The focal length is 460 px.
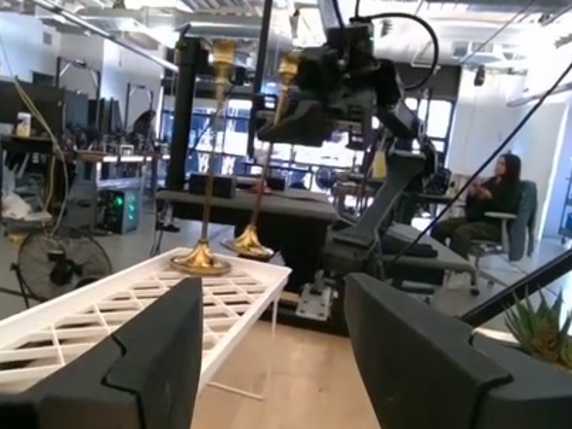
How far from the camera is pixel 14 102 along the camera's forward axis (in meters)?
4.027

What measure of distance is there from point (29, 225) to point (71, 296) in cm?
443.9

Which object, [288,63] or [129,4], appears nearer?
[288,63]

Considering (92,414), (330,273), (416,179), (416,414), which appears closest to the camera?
(92,414)

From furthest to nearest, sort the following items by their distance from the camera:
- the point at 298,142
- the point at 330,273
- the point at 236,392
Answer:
the point at 330,273, the point at 298,142, the point at 236,392

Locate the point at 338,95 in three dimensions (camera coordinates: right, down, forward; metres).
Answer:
(0.065, -0.151, 0.595)

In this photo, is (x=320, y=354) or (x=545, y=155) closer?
(x=320, y=354)

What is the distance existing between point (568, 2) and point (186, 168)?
3816mm

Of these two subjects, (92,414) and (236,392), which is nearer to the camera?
(92,414)

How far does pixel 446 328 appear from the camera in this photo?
79 mm

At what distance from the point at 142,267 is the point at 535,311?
0.528 m

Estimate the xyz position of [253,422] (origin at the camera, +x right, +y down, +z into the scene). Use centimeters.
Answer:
(-3.5, 21.5, 47.5)

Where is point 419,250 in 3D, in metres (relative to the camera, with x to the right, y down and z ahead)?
(0.310, 0.085, 1.134)

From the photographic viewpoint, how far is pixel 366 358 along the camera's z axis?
9.4 cm

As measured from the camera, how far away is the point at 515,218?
3676 millimetres

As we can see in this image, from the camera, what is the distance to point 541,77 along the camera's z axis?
4.961m

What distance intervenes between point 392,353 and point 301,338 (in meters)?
0.651

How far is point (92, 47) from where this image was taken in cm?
515.4

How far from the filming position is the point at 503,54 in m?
4.952

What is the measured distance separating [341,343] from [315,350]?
0.057 meters

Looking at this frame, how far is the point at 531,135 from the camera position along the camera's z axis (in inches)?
195.07

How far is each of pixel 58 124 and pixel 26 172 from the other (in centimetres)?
64.5

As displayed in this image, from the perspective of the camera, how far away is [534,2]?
3.765m
